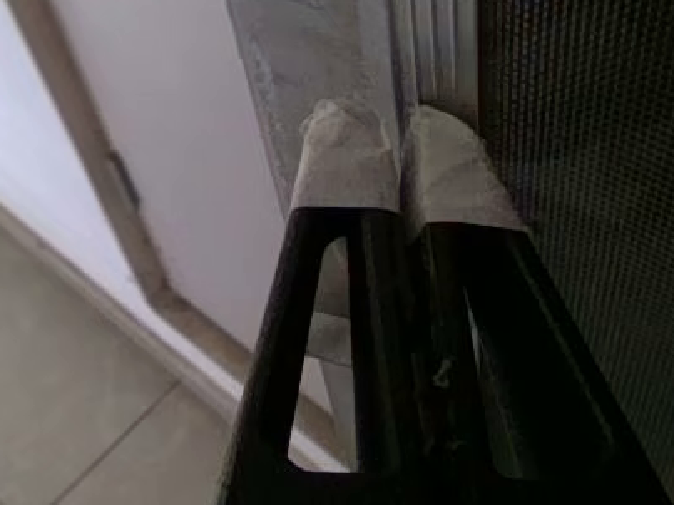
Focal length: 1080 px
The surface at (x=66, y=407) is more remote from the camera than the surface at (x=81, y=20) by 2.0 ft.
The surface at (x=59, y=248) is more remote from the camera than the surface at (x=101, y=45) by 2.0 ft.
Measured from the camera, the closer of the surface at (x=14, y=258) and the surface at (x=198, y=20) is the surface at (x=198, y=20).
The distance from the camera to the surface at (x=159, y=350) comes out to 4.9 ft.
